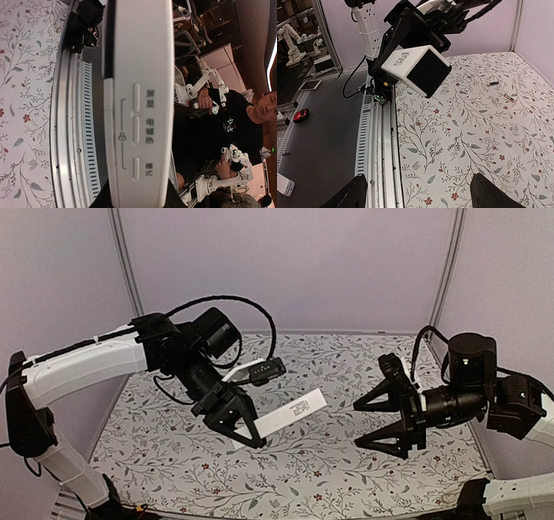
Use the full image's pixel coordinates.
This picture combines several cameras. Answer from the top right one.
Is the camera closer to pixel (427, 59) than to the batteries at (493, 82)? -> Yep
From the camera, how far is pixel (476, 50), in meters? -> 0.808
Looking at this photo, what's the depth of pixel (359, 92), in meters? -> 0.629
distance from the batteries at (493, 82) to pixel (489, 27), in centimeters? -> 37.0
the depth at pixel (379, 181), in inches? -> 14.3
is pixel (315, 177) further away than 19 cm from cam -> Yep
